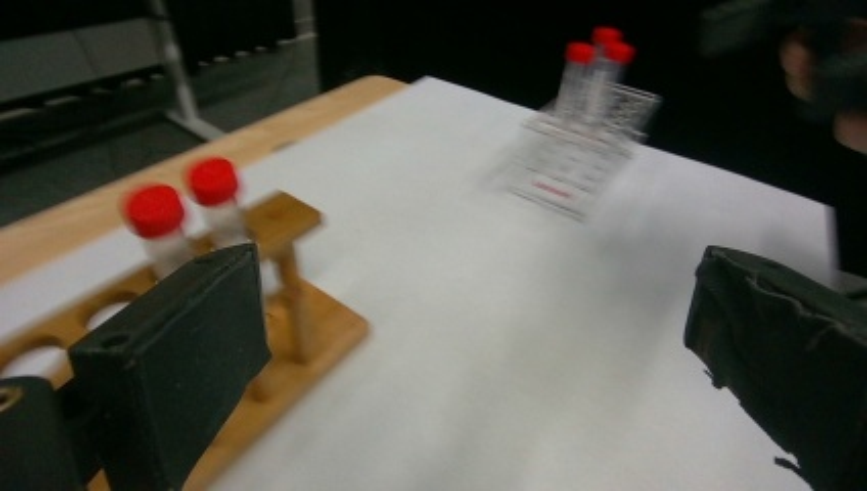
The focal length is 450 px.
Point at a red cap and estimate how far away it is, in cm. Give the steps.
Location: (154, 207)
Edges: (145, 186), (161, 235)
Apparent size = sqrt((161 - 145)**2 + (235 - 186)**2) = 52 px
True size ~ 2.0 cm
Depth = focal length * true size / apparent size = 450 * 2.0 / 52 = 17.3 cm
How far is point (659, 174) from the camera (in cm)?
48.1
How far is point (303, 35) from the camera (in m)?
2.614
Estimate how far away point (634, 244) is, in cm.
38.6
